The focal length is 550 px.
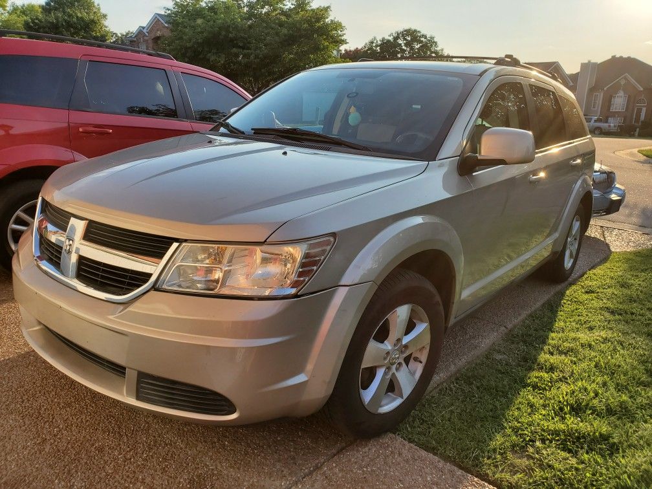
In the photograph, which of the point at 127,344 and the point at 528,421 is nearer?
the point at 127,344

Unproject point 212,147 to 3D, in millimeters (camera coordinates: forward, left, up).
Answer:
(2908, 599, 514)

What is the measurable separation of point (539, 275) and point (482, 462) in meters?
2.81

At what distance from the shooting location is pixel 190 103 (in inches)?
204

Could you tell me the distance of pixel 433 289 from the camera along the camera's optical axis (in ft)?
8.34

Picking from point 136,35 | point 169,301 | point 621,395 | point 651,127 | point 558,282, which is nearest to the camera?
point 169,301

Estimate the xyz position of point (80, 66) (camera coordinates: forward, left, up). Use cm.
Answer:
(444, 198, 144)

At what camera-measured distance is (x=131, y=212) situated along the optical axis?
6.73 ft

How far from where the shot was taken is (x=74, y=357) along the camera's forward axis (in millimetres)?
2254

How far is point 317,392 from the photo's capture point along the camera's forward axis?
6.73 ft

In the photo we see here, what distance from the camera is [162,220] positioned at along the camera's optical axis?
197 cm

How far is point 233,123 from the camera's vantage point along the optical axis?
3.54 metres

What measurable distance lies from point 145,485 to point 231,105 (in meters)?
4.23

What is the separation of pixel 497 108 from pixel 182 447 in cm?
252

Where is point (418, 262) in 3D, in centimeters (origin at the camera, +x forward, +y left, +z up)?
(259, -43, -8)

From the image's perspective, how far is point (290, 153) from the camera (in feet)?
8.96

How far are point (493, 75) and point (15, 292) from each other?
2795 mm

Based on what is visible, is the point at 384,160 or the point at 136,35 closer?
the point at 384,160

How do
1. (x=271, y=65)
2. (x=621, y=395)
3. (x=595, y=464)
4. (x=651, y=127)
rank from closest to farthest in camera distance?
(x=595, y=464) < (x=621, y=395) < (x=271, y=65) < (x=651, y=127)

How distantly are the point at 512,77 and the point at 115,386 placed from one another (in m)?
2.91

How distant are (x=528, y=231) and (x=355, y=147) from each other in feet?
4.73

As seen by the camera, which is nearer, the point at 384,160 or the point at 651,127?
the point at 384,160

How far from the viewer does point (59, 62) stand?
170 inches
